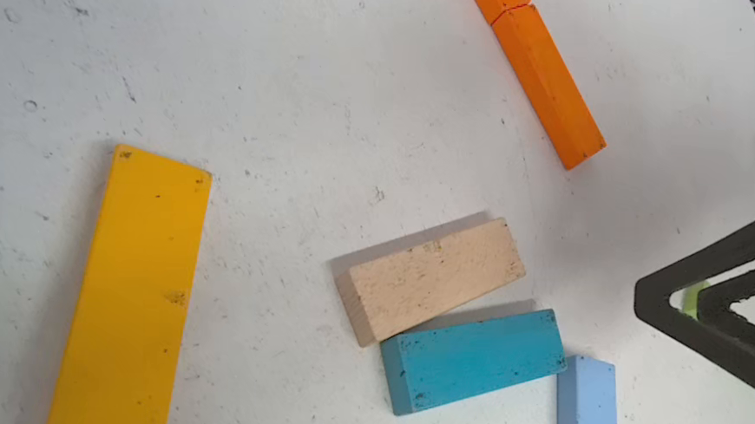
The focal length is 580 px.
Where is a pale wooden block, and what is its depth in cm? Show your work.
Pixel: (412, 284)
Edges: (418, 245), (444, 312)
Apparent size = √((444 − 418)² + (312 − 245)²) = 72 px
Physical size ≈ 2.9 cm
Distance = focal length × physical size ÷ apparent size = 580 × 2.9 ÷ 72 = 23.4 cm
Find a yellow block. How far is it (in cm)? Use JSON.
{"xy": [111, 403], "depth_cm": 16.9}
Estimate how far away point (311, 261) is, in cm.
23.3
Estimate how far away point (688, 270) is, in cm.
22.2
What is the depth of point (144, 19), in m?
0.217
